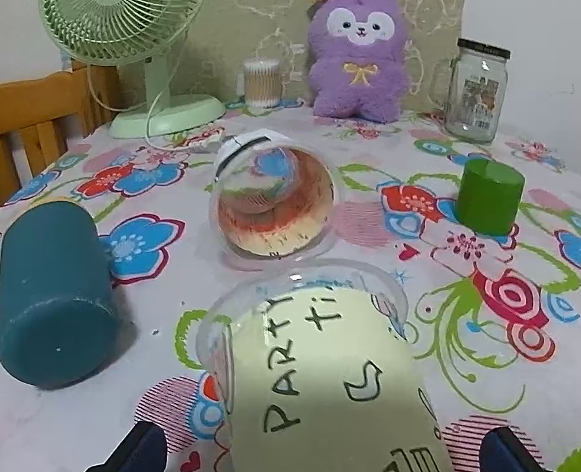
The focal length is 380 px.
The spot at (179, 397) lies at a distance from the flowered tablecloth at (536, 379) of about 174 mm.
Measured from the camera, the purple plush at (359, 56) is 474 mm away.
Checking the spot at (72, 226) against the green cup at (489, 196), the one with less depth is the spot at (72, 226).
Of the flowered tablecloth at (536, 379) and the cotton swab pot at (262, 82), the shallower in depth is the flowered tablecloth.
Measured from the camera, the closer of the teal cylinder at (54, 292) and the spot at (149, 451) is the spot at (149, 451).
